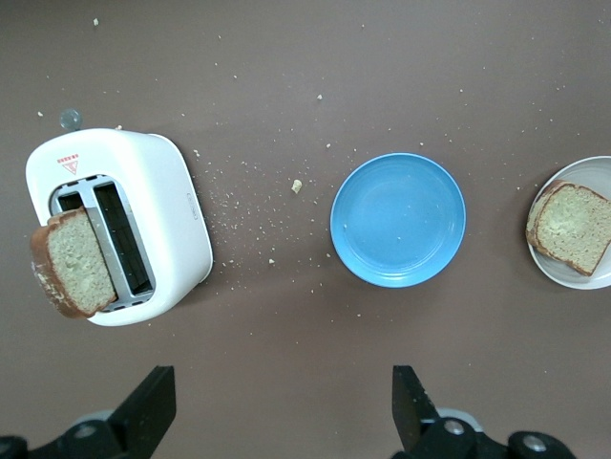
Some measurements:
> Is the blue plate's width under 8 centimeters? Answer in JSON.
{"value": false}
> Now find how far the blue plate at (397, 212) is from the toaster at (128, 177). (in centimetres) Answer in JSON.
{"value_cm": 36.4}
> Can you tell how far the toaster is from the camera? (in centimetres) Answer in JSON.
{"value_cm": 39.5}
> distance camera the blue plate
(in centimetres) Answer in JSON.
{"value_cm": 55.3}
